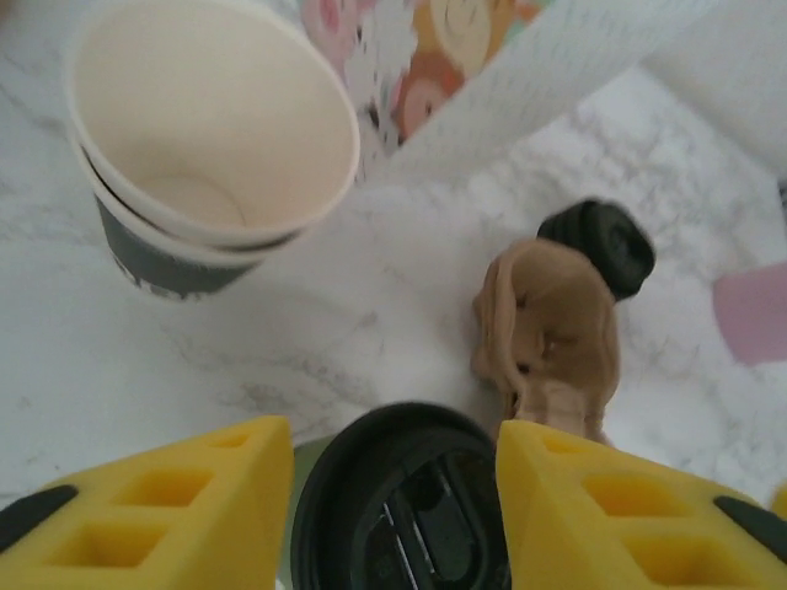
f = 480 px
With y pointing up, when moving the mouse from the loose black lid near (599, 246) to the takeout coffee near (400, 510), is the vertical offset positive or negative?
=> negative
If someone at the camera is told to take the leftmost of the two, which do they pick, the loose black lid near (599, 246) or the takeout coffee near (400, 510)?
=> the takeout coffee
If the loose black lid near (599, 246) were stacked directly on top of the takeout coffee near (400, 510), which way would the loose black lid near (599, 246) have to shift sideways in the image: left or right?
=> left
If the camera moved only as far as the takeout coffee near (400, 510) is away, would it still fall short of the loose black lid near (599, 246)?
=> yes
